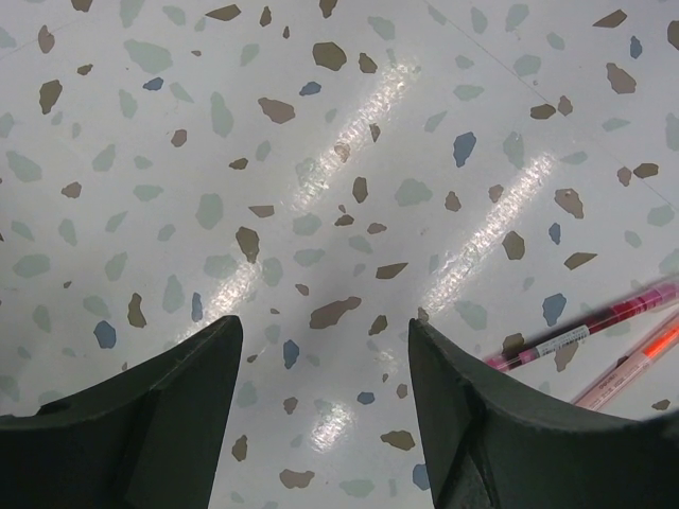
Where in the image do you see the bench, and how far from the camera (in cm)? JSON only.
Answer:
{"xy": [319, 127], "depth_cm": 22.5}

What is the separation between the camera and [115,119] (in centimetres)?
22.4

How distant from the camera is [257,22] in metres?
0.222

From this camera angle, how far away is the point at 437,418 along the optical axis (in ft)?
0.335

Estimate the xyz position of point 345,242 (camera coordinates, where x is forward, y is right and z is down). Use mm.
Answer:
(229, -1, -9)

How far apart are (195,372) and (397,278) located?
0.145m

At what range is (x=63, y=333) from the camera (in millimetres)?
229

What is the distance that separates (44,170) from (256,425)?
18.4 cm

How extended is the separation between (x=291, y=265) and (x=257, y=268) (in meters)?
0.019

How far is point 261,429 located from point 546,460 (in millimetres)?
211

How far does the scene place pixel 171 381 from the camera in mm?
88

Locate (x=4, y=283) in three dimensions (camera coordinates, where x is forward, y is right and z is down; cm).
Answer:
(22.7, -19.0, 1.4)

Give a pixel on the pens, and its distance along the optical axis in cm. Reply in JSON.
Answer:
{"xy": [595, 322], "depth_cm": 22.4}

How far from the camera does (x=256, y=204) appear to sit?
0.227 meters

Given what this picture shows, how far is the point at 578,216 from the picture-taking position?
0.229 metres

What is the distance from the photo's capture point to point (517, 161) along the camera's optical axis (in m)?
0.227
